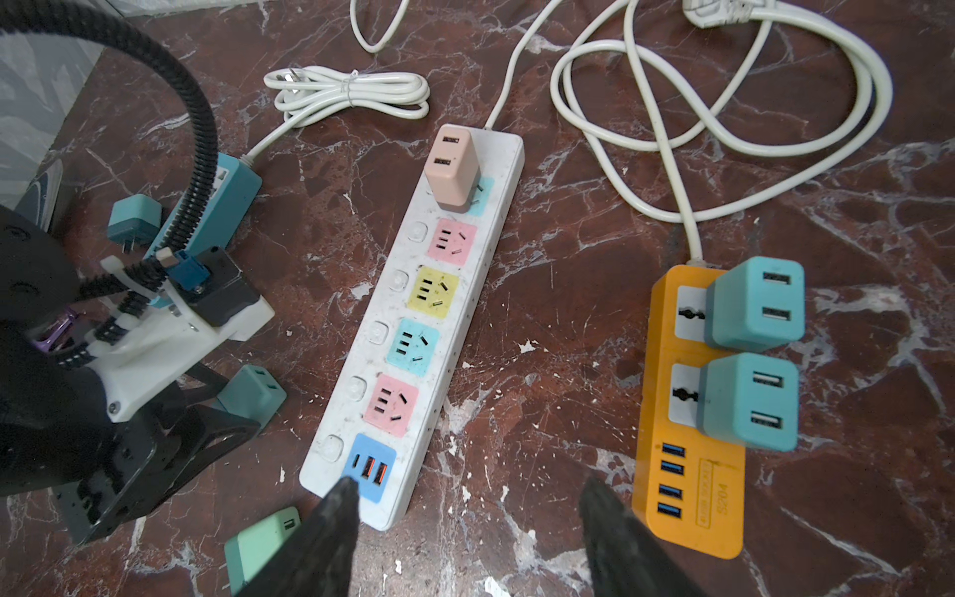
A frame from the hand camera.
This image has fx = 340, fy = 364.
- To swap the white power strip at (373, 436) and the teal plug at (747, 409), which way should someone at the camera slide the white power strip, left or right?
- right
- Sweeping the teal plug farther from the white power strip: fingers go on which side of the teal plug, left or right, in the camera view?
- left
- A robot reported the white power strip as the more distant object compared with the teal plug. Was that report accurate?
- yes
